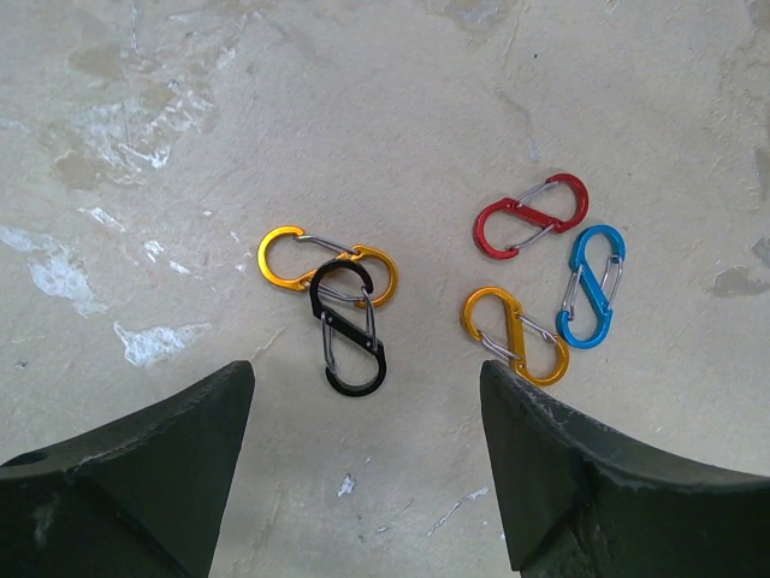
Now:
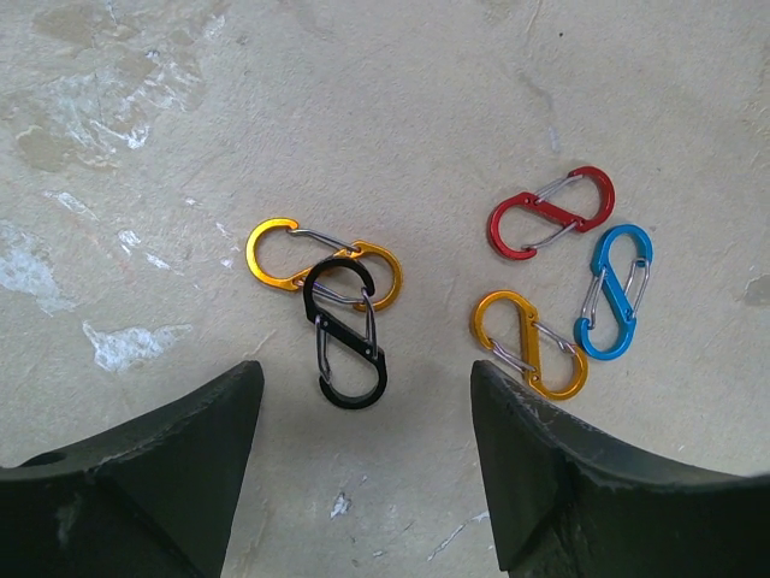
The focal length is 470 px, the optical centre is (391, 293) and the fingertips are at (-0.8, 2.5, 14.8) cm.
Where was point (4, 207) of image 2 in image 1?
[44, 222]
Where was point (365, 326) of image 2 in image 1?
[366, 321]
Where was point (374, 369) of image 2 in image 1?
[375, 359]
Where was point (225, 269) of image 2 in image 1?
[239, 272]
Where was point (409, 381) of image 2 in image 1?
[407, 370]
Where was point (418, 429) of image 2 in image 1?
[415, 414]
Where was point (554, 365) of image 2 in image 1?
[538, 354]
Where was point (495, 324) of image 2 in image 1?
[483, 318]
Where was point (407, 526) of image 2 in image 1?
[408, 504]
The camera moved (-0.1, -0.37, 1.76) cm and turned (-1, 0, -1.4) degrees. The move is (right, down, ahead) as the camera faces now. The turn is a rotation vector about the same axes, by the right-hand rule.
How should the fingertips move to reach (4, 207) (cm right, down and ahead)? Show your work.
Same point in image 1: (44, 222)
Lens distortion: small
Corrected for the turn = (44, 222) rotated by (1, 0, 1.4) degrees = (45, 205)
Parallax in x = 45 - 4 = 41 px
Pixels from centre = 45 - 391 = -346 px
Depth = (focal length * move right - pixels from centre * move ahead) / parallax = (470 * (-0.1) - (-346) * 1.76) / 41 = (-47 - (-608.96)) / 41 = 561.96 / 41 = 13.7 cm
Right of the camera ~ -11.5 cm
Down from the camera ~ -2.5 cm
From the fingertips = (right, down, depth) - fingertips = (-11.5, -2.5, 13.7) - (-0.8, 2.5, 14.8) = (-10.7, -5.0, -1.1) cm
Would the fingertips close on that exact spot? no
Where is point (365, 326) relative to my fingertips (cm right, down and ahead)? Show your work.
Same point in image 1: (366, 321)
Lens distortion: small
Corrected for the turn = (366, 321) rotated by (1, 0, 1.4) degrees = (365, 312)
Parallax in y = 312 - 326 = -14 px
Pixels from centre = 312 - 293 = 19 px
Depth = (focal length * move down - pixels from centre * move ahead) / parallax = (470 * (-0.37) - 19 * 1.76) / (-14) = (-173.9 - 33.44) / (-14) = -207.34 / (-14) = 14.8 cm
Right of the camera = (x - centre x) * depth / focal length = (365 - 391) * 14.8 / 470 = -0.8 cm
Down from the camera = (y - centre y) * depth / focal length = (326 - 293) * 14.8 / 470 = 1.0 cm
From the fingertips = (right, down, depth) - fingertips = (-0.8, 1.0, 14.8) - (-0.8, 2.5, 14.8) = (0.0, -1.5, 0.0) cm
Would the fingertips close on that exact spot? maybe
